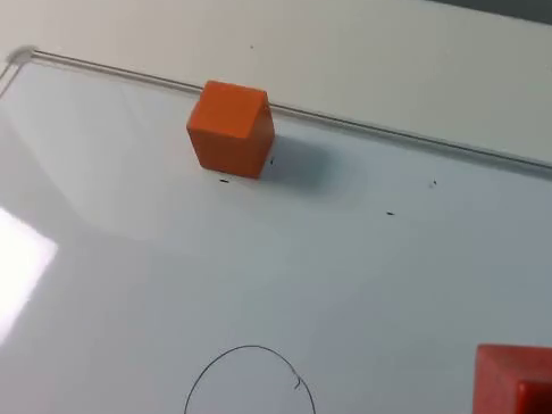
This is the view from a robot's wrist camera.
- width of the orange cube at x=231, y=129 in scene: 69 mm
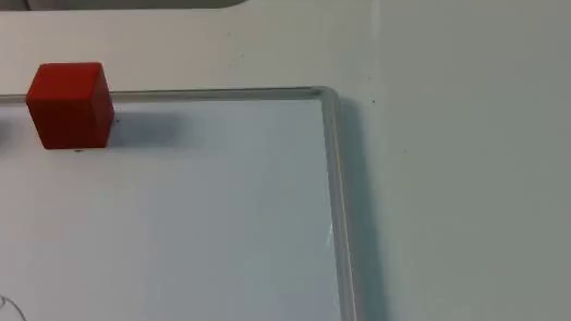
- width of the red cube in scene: 64 mm
